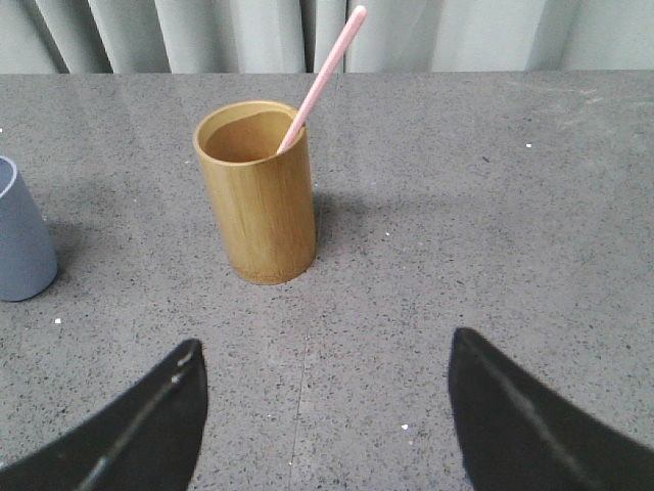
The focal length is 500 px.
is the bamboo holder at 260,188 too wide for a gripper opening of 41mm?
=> Yes.
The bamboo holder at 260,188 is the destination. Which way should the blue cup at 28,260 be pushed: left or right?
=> right
